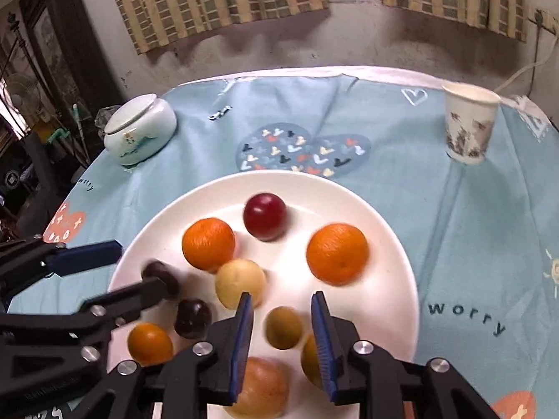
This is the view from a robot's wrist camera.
the red apple span across: 0.036 m
the small brownish-yellow fruit at [264, 394] distance to camera: 0.128 m
viewer distance to the red apple: 0.205 m
